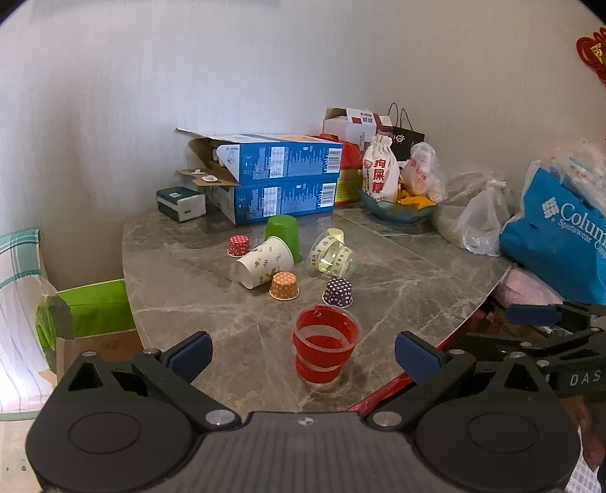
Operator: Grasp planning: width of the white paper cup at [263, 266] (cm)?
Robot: Around 5.6 cm across.
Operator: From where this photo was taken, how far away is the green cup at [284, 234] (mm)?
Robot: It's 504 mm away.
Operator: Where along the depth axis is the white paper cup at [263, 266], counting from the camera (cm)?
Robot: I'd estimate 44.0 cm.
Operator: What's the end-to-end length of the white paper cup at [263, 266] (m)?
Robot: It comes to about 0.100 m.
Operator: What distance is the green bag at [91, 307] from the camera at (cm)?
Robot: Depth: 40.1 cm.
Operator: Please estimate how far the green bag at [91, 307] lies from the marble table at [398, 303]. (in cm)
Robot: 54.2 cm
